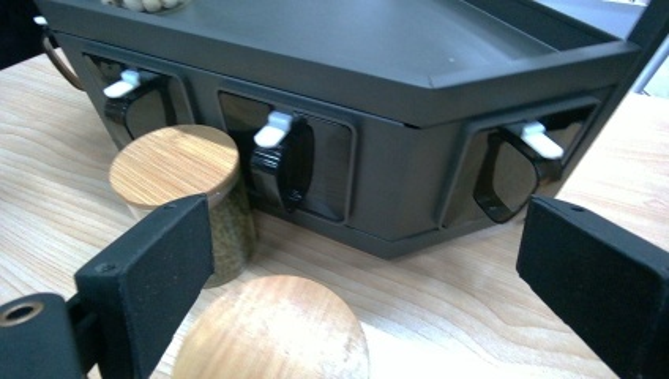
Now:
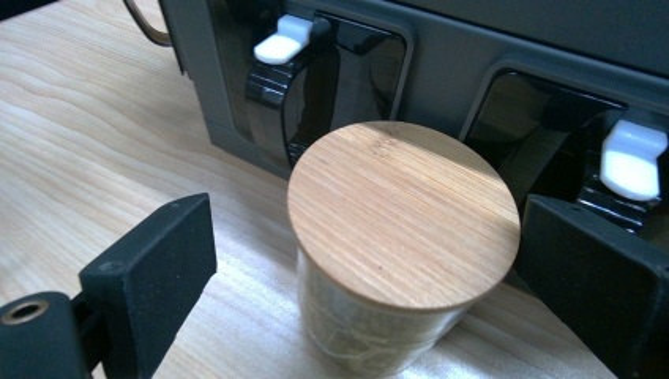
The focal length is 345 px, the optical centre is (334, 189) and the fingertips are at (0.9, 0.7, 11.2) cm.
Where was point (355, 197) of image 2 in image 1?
[148, 162]
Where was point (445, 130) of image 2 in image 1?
[219, 127]
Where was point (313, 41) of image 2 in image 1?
[143, 84]
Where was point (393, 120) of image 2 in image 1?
[193, 124]
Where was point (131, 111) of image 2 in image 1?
[68, 139]
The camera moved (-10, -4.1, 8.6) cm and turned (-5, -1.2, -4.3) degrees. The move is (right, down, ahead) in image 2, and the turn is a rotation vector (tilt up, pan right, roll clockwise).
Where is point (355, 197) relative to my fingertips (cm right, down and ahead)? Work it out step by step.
Same point in image 1: (148, 162)
Lens distortion: small
With the camera's turn undone = (148, 162) rotated by (5, 1.2, 4.3) degrees = (159, 118)
Parallax in x = 159 − 355 = -196 px
Pixels from centre = 159 − 334 = -175 px
Depth = (focal length × move right − pixels from centre × move ahead) ÷ parallax = (345 × (-10) − (-175) × 8.6) ÷ (-196) = (-3450 − (-1505)) ÷ (-196) = -1945 ÷ (-196) = 9.9 cm
Right of the camera = (x − centre x) × depth ÷ focal length = (355 − 334) × 9.9 ÷ 345 = 0.6 cm
Down from the camera = (y − centre y) × depth ÷ focal length = (197 − 189) × 9.9 ÷ 345 = 0.2 cm
Offset = (right, down, depth) − fingertips = (0.6, 0.2, 9.9) − (0.9, 0.7, 11.2) = (-0.3, -0.5, -1.3) cm
Would closing now pinch that exact spot? yes
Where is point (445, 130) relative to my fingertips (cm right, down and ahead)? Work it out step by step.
Same point in image 1: (219, 127)
Lens distortion: small
With the camera's turn undone = (219, 127) rotated by (5, 1.2, 4.3) degrees = (231, 88)
Parallax in x = 231 − 445 = -214 px
Pixels from centre = 231 − 334 = -103 px
Depth = (focal length × move right − pixels from centre × move ahead) ÷ parallax = (345 × (-10) − (-103) × 8.6) ÷ (-214) = (-3450 − (-885.8)) ÷ (-214) = -2564.2 ÷ (-214) = 12.0 cm
Right of the camera = (x − centre x) × depth ÷ focal length = (445 − 334) × 12.0 ÷ 345 = 3.9 cm
Down from the camera = (y − centre y) × depth ÷ focal length = (130 − 189) × 12.0 ÷ 345 = -2.1 cm
Offset = (right, down, depth) − fingertips = (3.9, -2.1, 12.0) − (0.9, 0.7, 11.2) = (3.0, -2.8, 0.8) cm
Would closing now pinch that exact spot? no
